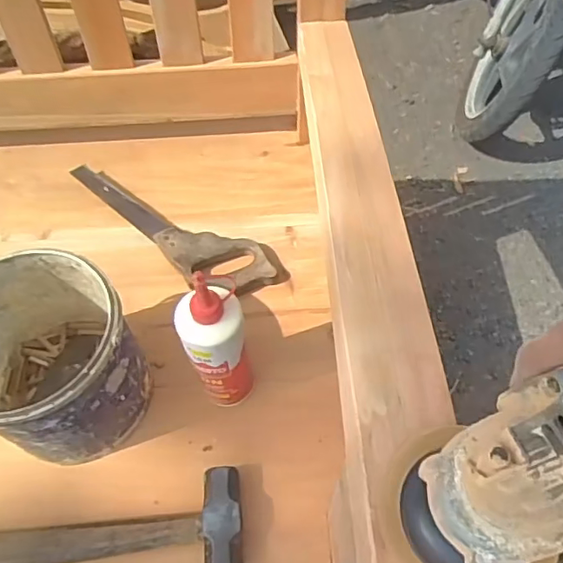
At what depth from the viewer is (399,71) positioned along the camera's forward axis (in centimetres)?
190.9

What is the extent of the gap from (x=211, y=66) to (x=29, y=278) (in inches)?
16.26

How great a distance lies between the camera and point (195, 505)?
2.036 ft

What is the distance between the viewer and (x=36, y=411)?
496 millimetres

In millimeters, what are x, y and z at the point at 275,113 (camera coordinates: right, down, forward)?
(-9, -277, 911)

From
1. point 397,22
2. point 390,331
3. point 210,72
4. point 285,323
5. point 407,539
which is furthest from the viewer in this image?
point 397,22

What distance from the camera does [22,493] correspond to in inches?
25.02

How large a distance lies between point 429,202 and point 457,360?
0.50 m

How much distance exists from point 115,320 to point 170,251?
0.834 feet

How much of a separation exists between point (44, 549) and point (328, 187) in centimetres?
46.7

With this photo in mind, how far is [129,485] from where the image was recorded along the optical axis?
2.089 feet

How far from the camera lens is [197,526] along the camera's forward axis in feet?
1.91

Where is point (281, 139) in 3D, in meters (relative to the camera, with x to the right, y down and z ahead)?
(0.001, -0.236, 0.917)

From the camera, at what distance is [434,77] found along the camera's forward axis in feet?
6.14

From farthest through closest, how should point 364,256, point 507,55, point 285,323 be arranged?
point 507,55 > point 285,323 > point 364,256

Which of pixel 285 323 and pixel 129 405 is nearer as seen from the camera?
pixel 129 405

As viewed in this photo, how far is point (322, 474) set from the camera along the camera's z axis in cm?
64.3

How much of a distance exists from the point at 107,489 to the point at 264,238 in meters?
0.39

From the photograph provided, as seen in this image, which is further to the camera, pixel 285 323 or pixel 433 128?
pixel 433 128

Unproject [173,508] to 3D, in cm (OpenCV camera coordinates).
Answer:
(-12.1, 25.5, 62.0)

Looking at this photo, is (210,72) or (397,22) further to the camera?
(397,22)

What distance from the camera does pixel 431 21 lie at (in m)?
2.09

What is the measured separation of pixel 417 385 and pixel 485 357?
99.3 centimetres
